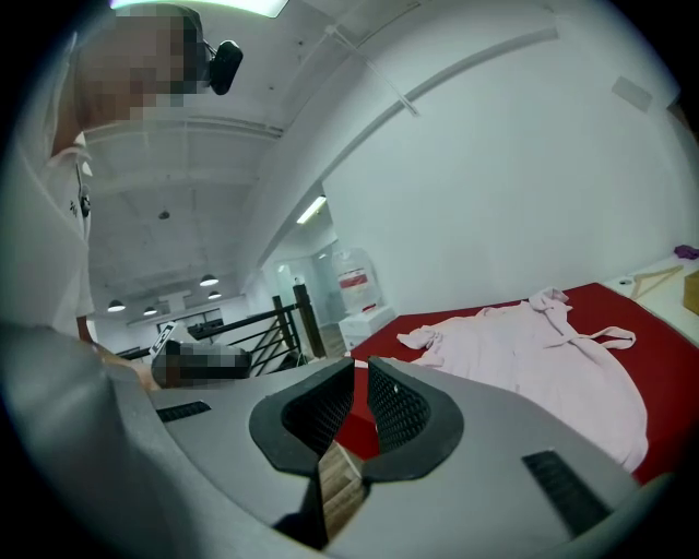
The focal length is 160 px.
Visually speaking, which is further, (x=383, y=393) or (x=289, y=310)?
(x=289, y=310)

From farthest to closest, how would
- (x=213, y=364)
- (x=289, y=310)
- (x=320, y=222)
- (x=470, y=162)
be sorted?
(x=320, y=222), (x=289, y=310), (x=470, y=162), (x=213, y=364)

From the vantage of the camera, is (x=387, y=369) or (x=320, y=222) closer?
(x=387, y=369)

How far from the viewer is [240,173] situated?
240.9 centimetres

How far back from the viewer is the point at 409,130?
2.668 ft

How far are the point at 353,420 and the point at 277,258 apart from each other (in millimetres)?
4343

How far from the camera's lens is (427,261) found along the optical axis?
3.068 feet

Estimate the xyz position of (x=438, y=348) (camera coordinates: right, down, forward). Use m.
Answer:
(0.282, 0.251, 0.514)

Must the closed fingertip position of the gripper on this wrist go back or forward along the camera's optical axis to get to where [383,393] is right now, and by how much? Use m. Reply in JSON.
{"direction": "back", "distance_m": 0.024}

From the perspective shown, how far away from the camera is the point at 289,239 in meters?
4.221

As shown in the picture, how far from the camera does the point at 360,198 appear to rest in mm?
1181

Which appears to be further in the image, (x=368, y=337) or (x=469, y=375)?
(x=368, y=337)

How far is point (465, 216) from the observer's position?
0.740 m

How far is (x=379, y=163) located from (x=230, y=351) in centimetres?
126.3

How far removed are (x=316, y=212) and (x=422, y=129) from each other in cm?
347.7

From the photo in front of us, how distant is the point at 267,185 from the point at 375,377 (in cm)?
316.9

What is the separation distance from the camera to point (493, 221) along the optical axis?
2.140ft

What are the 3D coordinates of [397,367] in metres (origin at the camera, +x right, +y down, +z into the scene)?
(0.023, 0.053, 0.088)

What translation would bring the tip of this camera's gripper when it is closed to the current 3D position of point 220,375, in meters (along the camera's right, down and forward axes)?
(-0.160, 0.066, 0.041)

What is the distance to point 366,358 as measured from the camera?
0.642 metres

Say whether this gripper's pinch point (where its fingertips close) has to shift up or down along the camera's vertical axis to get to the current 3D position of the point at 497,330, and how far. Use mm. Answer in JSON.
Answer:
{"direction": "down", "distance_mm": 136}

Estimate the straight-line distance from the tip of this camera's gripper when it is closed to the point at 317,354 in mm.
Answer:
2479

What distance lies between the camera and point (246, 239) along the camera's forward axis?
3846mm

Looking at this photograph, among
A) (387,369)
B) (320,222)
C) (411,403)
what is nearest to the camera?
(411,403)

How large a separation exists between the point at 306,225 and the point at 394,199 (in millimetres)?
3827

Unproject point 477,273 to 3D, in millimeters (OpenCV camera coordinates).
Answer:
(629, -17, 751)

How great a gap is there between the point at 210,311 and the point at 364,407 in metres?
6.517
